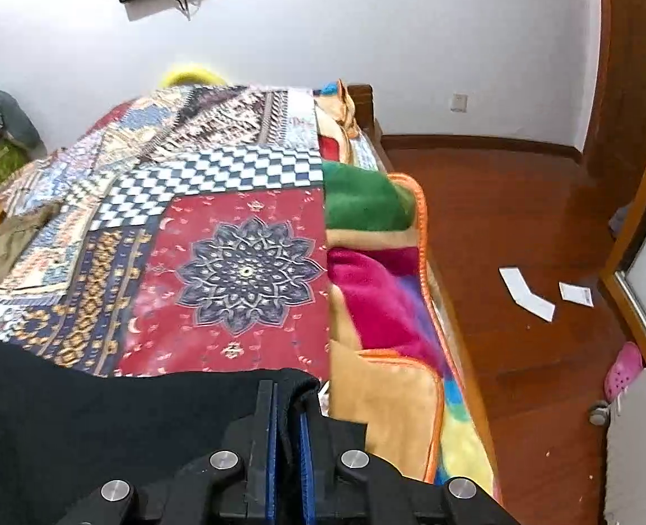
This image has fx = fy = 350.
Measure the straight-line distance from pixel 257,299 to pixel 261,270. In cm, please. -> 2.9
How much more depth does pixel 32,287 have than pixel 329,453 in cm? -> 21.0
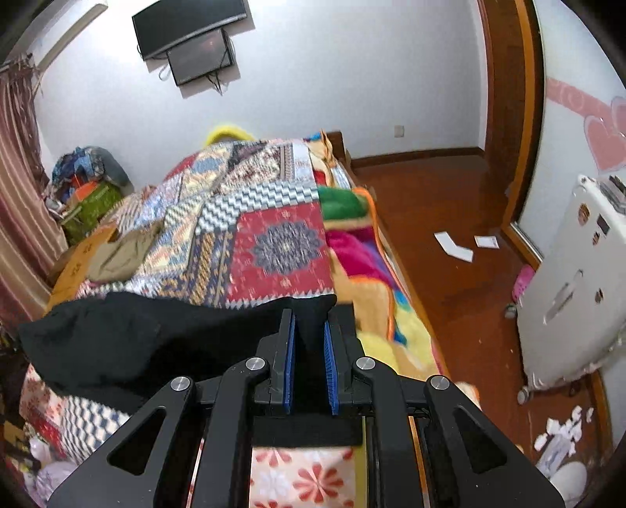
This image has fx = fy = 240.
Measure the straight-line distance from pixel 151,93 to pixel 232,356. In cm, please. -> 182.9
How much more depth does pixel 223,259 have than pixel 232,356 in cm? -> 23.9
